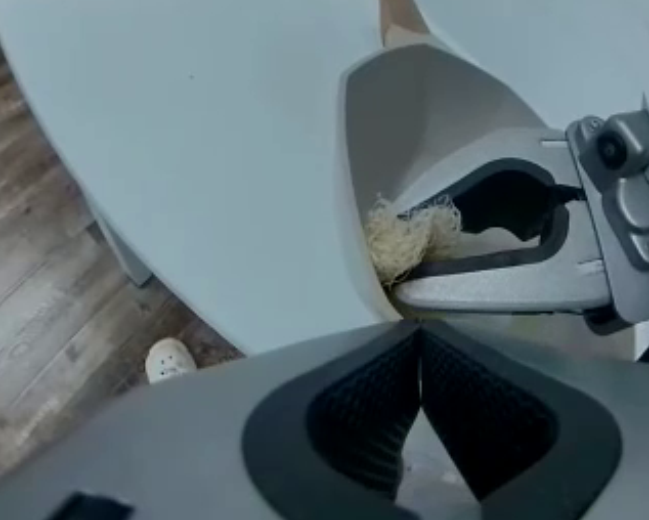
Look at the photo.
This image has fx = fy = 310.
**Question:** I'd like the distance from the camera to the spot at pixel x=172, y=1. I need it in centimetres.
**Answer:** 24.5 centimetres

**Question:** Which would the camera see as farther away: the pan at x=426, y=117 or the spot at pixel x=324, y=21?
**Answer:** The spot at pixel x=324, y=21

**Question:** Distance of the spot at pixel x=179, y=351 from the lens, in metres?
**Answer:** 0.862 metres

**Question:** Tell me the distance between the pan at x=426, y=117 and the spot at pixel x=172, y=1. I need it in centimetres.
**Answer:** 29.1 centimetres

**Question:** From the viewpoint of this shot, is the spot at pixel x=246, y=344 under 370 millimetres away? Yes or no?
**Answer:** Yes

